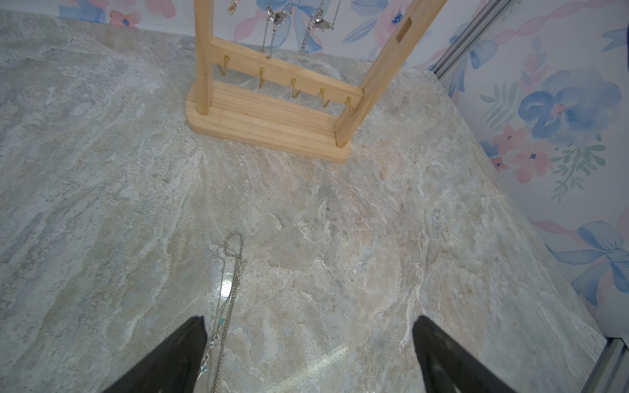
If the gripper were to line up with the wooden jewelry stand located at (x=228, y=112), would it shift left or right?
left
Does the TCP fall short of the wooden jewelry stand after 20 cm along its heading?
yes
